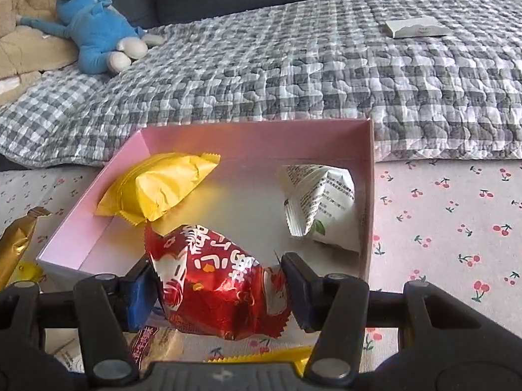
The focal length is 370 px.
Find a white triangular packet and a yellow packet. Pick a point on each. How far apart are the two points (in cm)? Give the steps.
White triangular packet: at (321, 203), depth ~ 25.4 cm
Yellow packet: at (164, 188), depth ~ 33.0 cm
Difference in the image plane ~ 12.1 cm
Depth difference = 33.0 - 25.4 = 7.6 cm
Distance = sqrt(difference in the image plane**2 + depth difference**2) = sqrt(12.1**2 + 7.6**2) = 14.3 cm
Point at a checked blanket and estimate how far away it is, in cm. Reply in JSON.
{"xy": [324, 71], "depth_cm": 38.2}
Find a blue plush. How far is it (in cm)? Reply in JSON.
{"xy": [97, 29], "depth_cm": 72.7}
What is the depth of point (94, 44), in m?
0.730
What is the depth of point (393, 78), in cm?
34.1
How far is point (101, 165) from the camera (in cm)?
45.9
